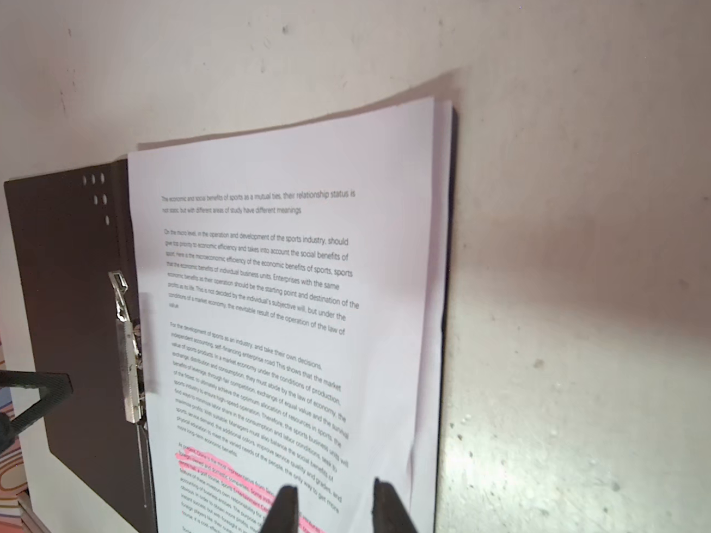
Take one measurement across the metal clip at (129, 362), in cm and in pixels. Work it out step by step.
Actual span ~ 11.8 cm
Endpoints: (119, 271), (137, 423)
Apparent span = sqrt((137 - 119)**2 + (423 - 271)**2) = 153 px
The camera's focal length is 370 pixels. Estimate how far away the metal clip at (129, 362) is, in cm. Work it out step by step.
Distance = focal length * actual span / apparent span = 370 * 11.8 / 153 = 28.5 cm
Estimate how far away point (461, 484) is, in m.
0.153
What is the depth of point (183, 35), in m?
0.208
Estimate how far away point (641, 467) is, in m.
0.117
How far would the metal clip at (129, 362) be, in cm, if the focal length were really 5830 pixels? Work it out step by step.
Distance = focal length * actual span / apparent span = 5830 * 11.8 / 153 = 449.6 cm
